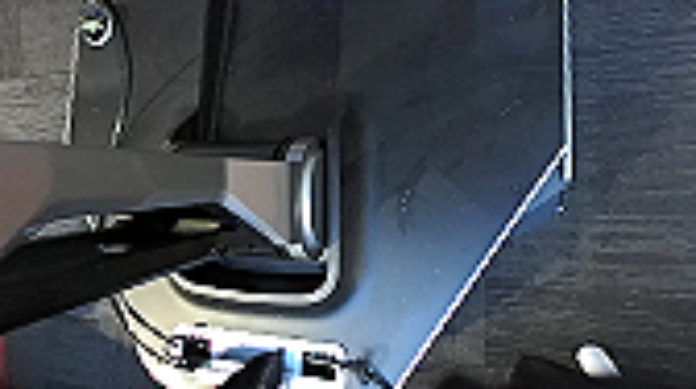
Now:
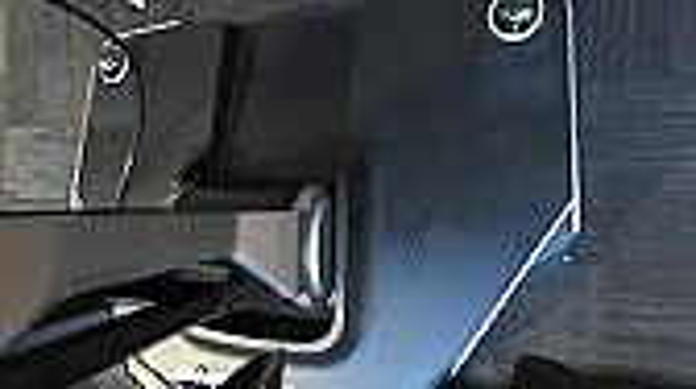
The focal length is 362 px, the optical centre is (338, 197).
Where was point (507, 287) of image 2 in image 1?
[498, 235]
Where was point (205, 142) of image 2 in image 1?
[194, 104]
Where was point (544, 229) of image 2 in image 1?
[536, 176]
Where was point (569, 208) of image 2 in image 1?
[561, 155]
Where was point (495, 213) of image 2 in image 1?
[486, 162]
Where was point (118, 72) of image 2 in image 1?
[101, 35]
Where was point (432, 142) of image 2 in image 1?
[424, 94]
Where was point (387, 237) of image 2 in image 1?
[379, 190]
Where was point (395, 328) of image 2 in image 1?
[389, 280]
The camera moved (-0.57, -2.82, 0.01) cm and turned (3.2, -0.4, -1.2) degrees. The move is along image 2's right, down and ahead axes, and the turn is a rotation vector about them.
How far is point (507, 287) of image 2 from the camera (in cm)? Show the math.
In image 1: (498, 235)
Lens distortion: small
Without the rotation = (498, 235) rotated by (-3.2, 0.4, 1.2) degrees = (501, 259)
Parallax in y = 259 - 287 = -28 px
Pixels from centre = 259 - 197 = 62 px
Depth = (focal length * move down - pixels from centre * move ahead) / parallax = (362 * (-2.82) - 62 * 0.01) / (-28) = (-1020.84 - 0.62) / (-28) = -1021.46 / (-28) = 36.5 cm
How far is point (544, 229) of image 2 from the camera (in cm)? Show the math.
In image 1: (536, 176)
Lens distortion: small
Without the rotation = (536, 176) rotated by (-3.2, 0.4, 1.2) degrees = (539, 200)
Parallax in y = 200 - 229 = -29 px
Pixels from centre = 200 - 197 = 3 px
Depth = (focal length * move down - pixels from centre * move ahead) / parallax = (362 * (-2.82) - 3 * 0.01) / (-29) = (-1020.84 - 0.03) / (-29) = -1020.87 / (-29) = 35.2 cm
